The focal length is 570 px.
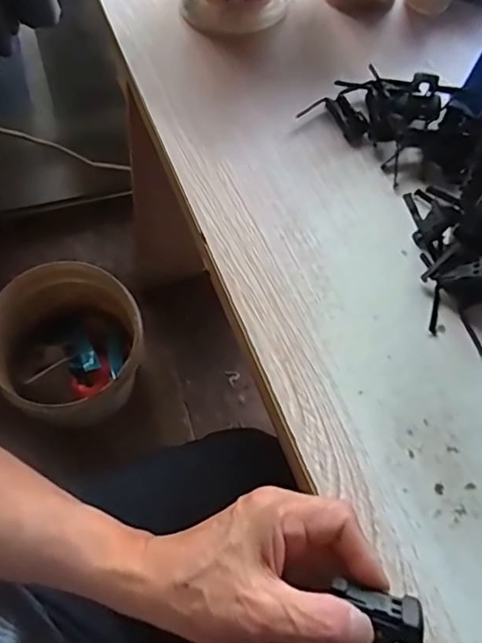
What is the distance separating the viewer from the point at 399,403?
0.42 meters

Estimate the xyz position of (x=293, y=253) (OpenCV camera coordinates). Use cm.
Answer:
(4.0, -5.6, 45.4)

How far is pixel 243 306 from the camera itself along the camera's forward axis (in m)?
0.43

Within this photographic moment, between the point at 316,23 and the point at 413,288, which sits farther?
the point at 316,23

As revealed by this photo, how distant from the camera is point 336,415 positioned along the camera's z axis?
40.9 centimetres

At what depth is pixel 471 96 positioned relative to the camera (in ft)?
1.65

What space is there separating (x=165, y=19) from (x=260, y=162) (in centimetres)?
18.6

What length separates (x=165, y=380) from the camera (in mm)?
1165

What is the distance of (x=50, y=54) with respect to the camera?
3.678 ft

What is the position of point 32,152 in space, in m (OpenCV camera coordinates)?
(-0.443, -0.359, 1.127)

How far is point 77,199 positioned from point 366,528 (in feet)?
3.37

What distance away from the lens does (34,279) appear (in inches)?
37.96

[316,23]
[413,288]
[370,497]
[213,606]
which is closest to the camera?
[213,606]

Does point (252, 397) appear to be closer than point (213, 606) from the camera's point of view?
No

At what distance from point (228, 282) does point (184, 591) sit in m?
0.21

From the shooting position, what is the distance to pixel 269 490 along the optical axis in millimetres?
345

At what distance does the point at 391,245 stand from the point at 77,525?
0.31 metres

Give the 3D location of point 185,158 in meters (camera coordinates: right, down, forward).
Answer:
(-0.048, -0.143, 0.477)

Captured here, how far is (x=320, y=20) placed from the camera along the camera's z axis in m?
0.57

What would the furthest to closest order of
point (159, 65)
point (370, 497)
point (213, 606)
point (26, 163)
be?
point (26, 163)
point (159, 65)
point (370, 497)
point (213, 606)

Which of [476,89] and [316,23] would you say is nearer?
[476,89]

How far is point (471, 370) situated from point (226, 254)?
0.638 ft

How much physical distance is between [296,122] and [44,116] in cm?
100.7
